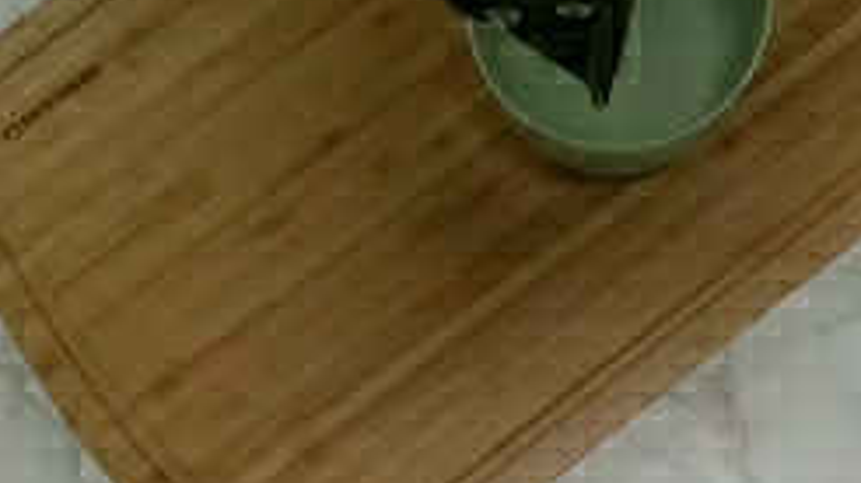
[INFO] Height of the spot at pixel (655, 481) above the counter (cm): 0.0
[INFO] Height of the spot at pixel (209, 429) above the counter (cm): 1.5
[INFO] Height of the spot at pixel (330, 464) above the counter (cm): 1.5
